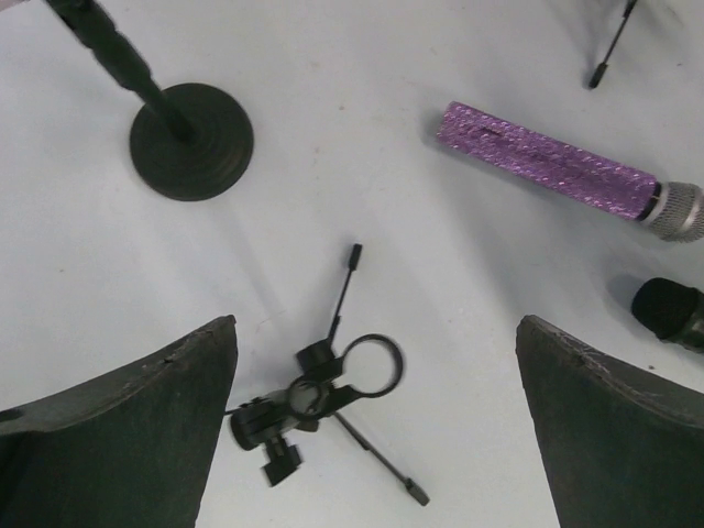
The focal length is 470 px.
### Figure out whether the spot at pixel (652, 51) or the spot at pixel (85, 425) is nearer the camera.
the spot at pixel (85, 425)

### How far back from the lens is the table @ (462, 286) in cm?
approximately 40.3 centimetres

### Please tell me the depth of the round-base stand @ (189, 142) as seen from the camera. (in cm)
approximately 42.4 centimetres

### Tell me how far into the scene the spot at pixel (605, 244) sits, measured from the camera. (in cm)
approximately 40.2 centimetres

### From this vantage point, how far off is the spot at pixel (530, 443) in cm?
approximately 37.7 centimetres

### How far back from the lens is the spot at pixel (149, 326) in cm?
approximately 41.3 centimetres

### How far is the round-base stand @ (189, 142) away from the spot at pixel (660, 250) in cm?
approximately 42.5 centimetres

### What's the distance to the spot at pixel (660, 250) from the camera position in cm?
approximately 39.8 centimetres

